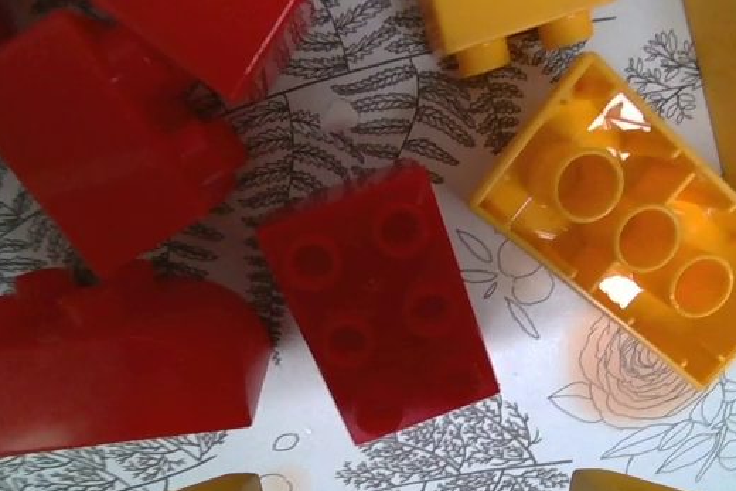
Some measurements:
In the camera's view, should the gripper head right or left to get from the studded red lego seen at [374, 314] to the upturned orange lego seen at [643, 237]? -> right
Should I advise someone starting from the upturned orange lego seen at [643, 237] to search to the right in the image for the studded red lego seen at [374, 314]? -> no
